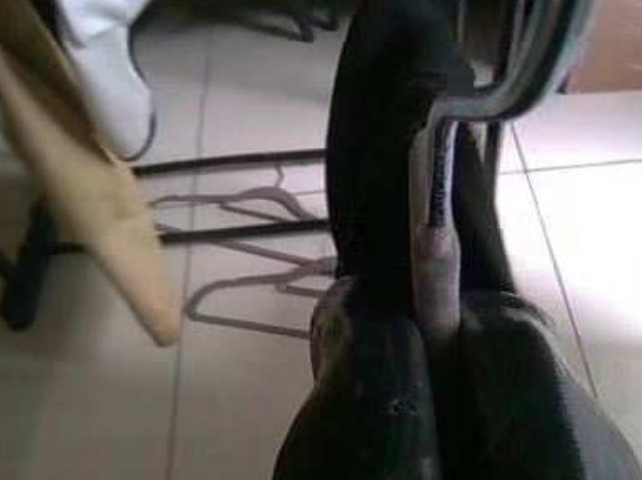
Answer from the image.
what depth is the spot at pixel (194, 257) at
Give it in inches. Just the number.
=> 39.4
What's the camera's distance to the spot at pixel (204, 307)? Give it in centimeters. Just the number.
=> 95.2
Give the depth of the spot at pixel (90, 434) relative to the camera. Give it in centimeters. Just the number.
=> 87.4
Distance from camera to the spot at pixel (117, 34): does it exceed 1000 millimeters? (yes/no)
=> No.
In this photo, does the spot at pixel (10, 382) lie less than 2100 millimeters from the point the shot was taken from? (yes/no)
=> Yes.
